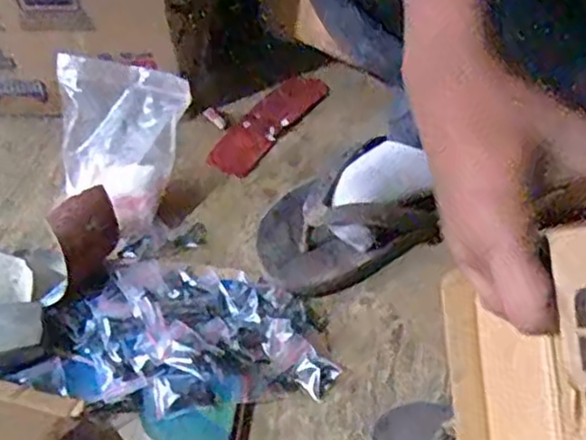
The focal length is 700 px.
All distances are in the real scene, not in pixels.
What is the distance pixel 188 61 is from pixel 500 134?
1.358 ft

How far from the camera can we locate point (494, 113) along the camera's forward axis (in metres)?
0.307

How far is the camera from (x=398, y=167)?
1.841 feet

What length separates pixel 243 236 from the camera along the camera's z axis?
60.8 cm

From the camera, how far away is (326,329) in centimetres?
54.9

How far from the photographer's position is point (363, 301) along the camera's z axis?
0.561m

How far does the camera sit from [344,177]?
22.57 inches

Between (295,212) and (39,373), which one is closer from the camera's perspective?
(39,373)

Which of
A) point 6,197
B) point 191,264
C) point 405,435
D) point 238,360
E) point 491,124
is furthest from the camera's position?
point 6,197

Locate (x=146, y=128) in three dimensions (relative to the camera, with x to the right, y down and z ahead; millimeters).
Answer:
(-125, -78, 609)

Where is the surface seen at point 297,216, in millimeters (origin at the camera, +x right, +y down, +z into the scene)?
(4, -2, 601)

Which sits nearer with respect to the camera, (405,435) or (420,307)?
(405,435)

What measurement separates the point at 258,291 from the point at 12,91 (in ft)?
1.072

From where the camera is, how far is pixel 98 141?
0.617 meters

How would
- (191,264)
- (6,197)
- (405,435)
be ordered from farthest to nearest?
(6,197) → (191,264) → (405,435)

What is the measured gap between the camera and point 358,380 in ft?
1.710

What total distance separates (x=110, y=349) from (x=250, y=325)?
0.350 feet

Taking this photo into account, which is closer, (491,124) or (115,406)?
(491,124)

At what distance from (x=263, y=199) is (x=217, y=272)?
3.52 inches

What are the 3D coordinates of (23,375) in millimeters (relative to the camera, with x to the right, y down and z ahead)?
(-202, 117, 526)

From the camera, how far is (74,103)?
24.07 inches

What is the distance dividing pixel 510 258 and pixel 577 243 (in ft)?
0.083

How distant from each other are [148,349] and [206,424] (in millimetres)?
73
